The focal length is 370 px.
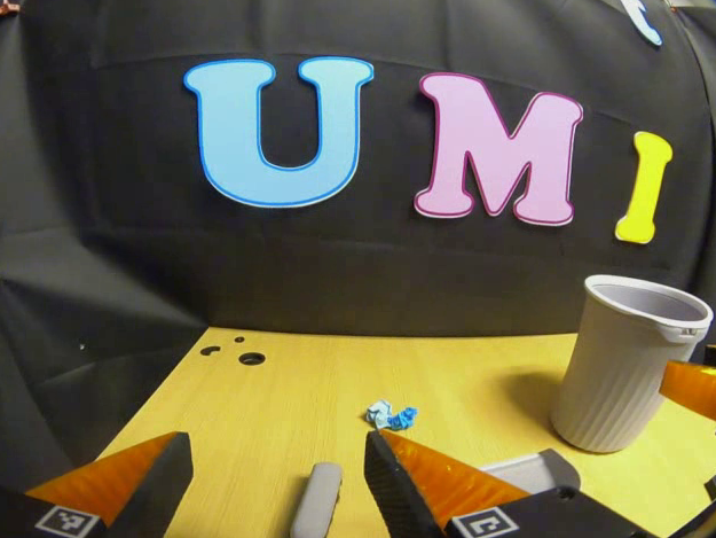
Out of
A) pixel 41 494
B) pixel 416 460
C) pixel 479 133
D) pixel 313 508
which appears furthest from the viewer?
pixel 479 133

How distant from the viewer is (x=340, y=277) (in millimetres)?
708

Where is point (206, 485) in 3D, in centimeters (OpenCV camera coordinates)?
(-16.3, 29.5, 33.6)

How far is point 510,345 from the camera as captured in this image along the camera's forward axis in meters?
0.77

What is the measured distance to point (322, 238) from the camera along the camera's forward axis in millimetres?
673

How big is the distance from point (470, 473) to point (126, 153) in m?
0.71

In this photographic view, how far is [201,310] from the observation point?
2.301 ft

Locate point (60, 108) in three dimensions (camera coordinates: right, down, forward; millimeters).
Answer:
(-545, -363, 463)

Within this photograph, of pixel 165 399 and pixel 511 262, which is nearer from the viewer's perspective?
pixel 165 399

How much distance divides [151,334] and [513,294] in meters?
0.77

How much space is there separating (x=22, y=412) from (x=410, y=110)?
0.95 metres

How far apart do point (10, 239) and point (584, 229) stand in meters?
1.12

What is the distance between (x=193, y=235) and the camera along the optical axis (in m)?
0.63

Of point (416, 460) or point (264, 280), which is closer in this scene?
point (416, 460)

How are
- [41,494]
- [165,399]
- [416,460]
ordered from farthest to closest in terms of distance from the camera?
[165,399]
[416,460]
[41,494]

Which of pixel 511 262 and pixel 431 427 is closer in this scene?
pixel 431 427

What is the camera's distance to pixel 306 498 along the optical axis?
28.6 cm

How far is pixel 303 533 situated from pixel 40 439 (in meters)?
0.58

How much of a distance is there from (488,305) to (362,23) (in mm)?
677

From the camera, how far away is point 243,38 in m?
0.51

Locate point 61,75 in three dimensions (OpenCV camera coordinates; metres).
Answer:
(-0.544, -0.445, 0.439)

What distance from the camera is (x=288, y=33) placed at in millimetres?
520

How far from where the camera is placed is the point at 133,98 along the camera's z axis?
0.51 metres
